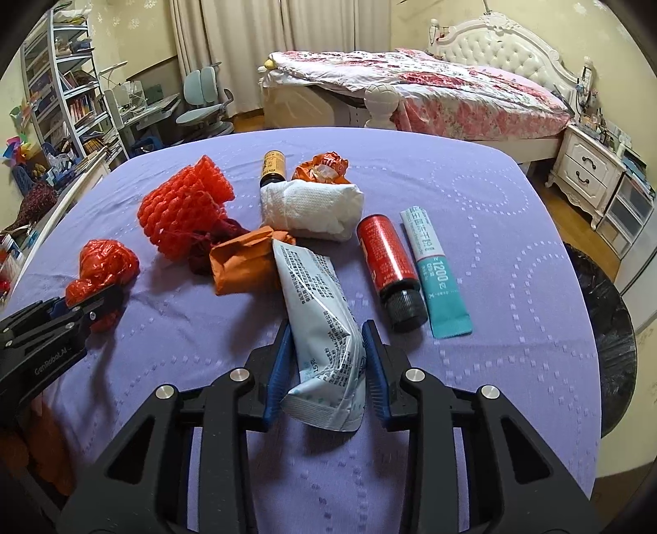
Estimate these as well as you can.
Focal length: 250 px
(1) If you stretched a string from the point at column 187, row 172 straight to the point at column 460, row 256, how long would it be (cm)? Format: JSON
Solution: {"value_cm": 19.5}
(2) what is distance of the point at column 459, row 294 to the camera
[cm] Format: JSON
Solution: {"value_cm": 13.0}
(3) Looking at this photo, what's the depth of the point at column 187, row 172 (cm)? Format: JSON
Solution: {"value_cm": 14.7}
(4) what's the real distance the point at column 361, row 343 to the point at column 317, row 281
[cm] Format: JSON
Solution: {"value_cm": 3.3}
